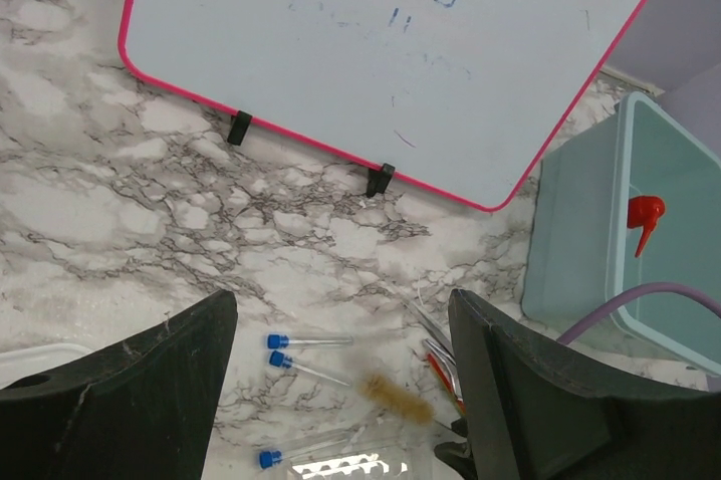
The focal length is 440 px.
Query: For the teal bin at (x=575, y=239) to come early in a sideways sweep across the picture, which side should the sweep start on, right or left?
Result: Right.
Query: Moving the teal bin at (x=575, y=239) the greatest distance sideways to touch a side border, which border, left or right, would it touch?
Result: Left.
